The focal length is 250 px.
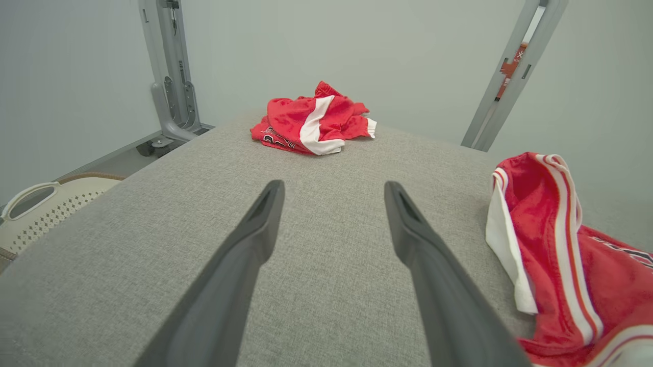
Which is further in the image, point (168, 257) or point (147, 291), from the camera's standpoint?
point (168, 257)

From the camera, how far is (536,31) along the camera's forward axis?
0.559 meters

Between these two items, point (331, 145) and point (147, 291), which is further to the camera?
point (331, 145)

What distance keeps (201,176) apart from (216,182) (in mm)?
23

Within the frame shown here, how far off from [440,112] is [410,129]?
0.093 metres

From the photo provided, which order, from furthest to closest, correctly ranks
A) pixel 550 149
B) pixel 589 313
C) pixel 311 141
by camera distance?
pixel 550 149 > pixel 311 141 > pixel 589 313

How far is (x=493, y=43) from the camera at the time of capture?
1.975 ft

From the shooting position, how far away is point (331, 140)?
0.339m

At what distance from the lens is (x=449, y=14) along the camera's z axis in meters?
0.598

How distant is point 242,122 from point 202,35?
0.592m

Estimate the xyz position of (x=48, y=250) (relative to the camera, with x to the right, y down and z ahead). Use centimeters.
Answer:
(-23.6, 6.4, 19.9)

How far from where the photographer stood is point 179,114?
91.1cm

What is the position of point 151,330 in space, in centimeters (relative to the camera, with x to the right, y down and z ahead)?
(-11.9, 10.6, 16.4)

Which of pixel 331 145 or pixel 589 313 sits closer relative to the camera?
pixel 589 313

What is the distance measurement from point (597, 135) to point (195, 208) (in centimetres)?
92.5

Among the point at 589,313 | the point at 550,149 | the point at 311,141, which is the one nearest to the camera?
the point at 589,313

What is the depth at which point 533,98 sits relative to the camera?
62.3 centimetres

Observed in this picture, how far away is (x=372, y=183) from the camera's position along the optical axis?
0.304 metres

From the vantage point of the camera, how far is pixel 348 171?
12.57 inches

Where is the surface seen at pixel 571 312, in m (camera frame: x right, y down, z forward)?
(0.177, 0.098, 0.169)

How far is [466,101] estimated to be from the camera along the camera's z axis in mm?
687

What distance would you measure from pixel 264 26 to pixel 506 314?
84.9 cm

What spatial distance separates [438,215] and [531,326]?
0.390ft
